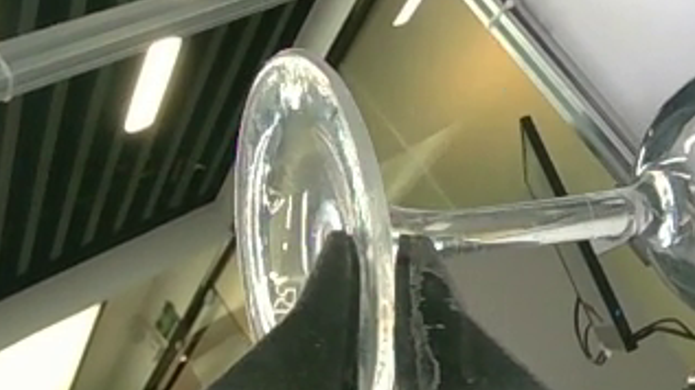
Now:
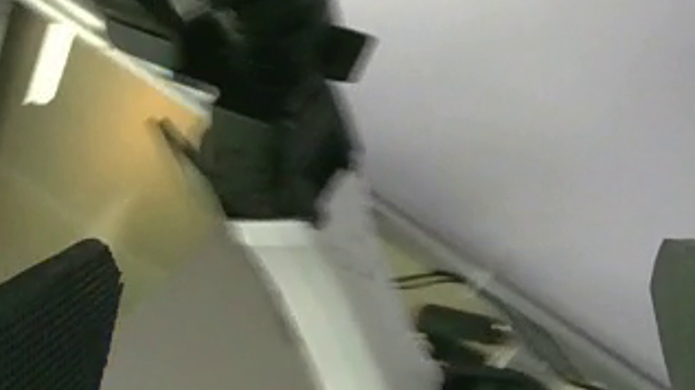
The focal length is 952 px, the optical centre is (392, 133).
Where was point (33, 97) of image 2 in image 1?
[395, 21]
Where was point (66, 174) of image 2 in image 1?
[405, 99]
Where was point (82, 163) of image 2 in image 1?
[418, 95]
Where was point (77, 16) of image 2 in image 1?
out of view
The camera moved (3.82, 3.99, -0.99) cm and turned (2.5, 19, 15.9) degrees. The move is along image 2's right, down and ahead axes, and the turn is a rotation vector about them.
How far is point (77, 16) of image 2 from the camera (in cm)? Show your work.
Match in image 1: out of view, so can't triangulate
Depth: about 92.7 cm
